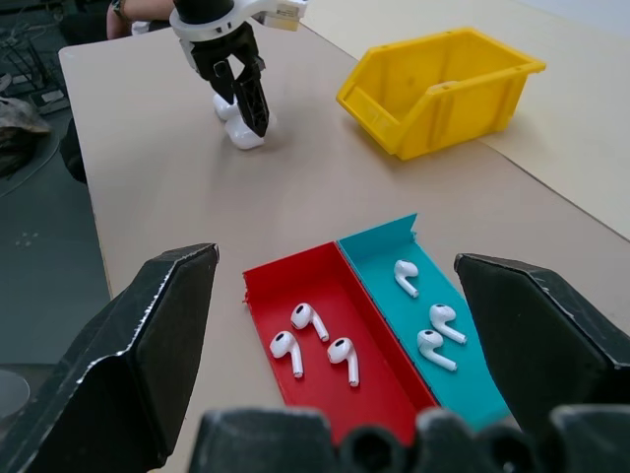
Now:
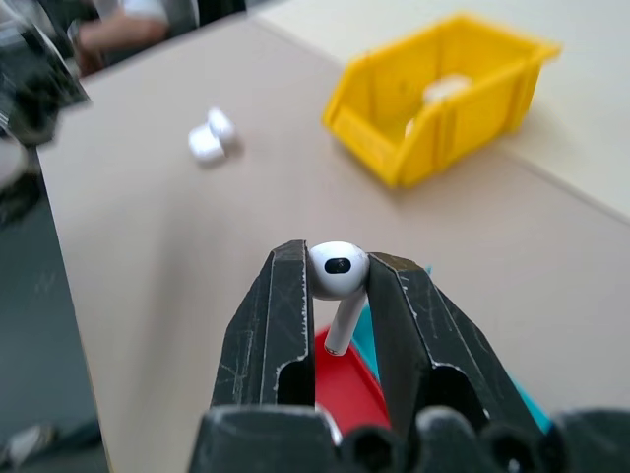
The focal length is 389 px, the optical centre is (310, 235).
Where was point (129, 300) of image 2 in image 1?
[148, 221]
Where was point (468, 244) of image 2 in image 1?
[449, 210]
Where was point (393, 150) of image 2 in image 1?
[396, 123]
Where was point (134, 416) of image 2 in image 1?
hidden
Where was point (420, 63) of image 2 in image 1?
[428, 64]
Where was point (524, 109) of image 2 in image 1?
[510, 114]
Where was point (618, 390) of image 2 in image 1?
hidden
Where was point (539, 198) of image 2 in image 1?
[513, 183]
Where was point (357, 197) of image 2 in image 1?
[360, 164]
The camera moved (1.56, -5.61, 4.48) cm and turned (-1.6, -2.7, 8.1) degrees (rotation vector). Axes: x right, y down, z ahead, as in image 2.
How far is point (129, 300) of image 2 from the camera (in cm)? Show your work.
Same point in image 1: (148, 221)
Lens distortion: small
Corrected for the turn = (148, 221) rotated by (1.6, 2.7, -8.1) degrees = (168, 232)
Disparity in y = 232 - 300 = -68 px
Pixels from centre = 232 - 235 = -3 px
Depth = (focal length * move down - pixels from centre * move ahead) / disparity = (389 * (-5.61) - (-3) * 4.48) / (-68) = (-2182.29 - (-13.44)) / (-68) = -2168.85 / (-68) = 31.9 cm
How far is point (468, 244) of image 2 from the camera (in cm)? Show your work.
Same point in image 1: (449, 210)
Lens distortion: small
Corrected for the turn = (449, 210) rotated by (1.6, 2.7, -8.1) degrees = (465, 177)
Disparity in y = 177 - 244 = -67 px
Pixels from centre = 177 - 235 = -58 px
Depth = (focal length * move down - pixels from centre * move ahead) / disparity = (389 * (-5.61) - (-58) * 4.48) / (-67) = (-2182.29 - (-259.84)) / (-67) = -1922.45 / (-67) = 28.7 cm
